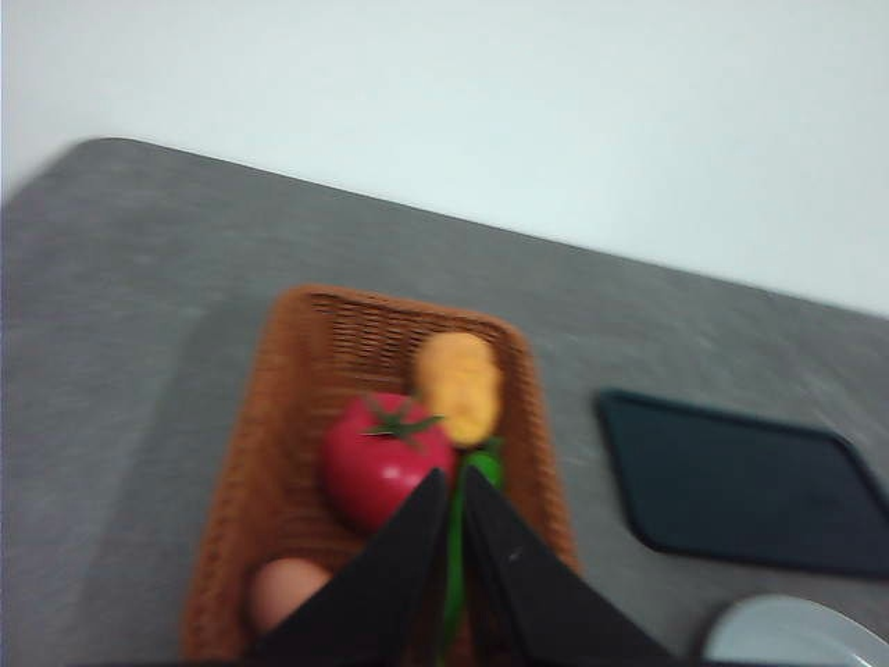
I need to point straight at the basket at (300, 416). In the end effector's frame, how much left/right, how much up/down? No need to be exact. left 11 centimeters / down 14 centimeters
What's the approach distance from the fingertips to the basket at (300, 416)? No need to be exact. 29 centimeters
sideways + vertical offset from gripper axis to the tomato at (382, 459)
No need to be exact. left 4 centimeters / down 12 centimeters
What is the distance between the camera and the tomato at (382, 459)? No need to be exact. 35 centimeters
